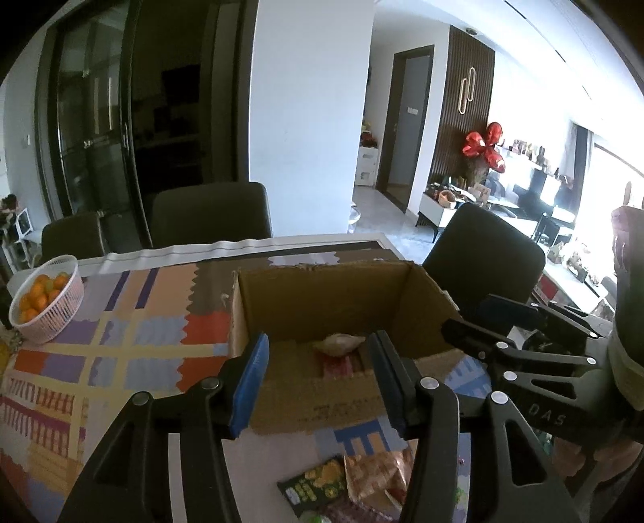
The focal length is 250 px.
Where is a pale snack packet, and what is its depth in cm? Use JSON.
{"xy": [340, 344], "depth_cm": 33.3}
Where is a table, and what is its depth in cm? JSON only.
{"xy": [161, 335], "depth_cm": 35.7}
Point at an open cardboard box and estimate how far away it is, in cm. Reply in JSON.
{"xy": [322, 294], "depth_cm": 31.8}
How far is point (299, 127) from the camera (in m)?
1.121
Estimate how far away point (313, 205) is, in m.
1.421
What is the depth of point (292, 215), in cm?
142.9
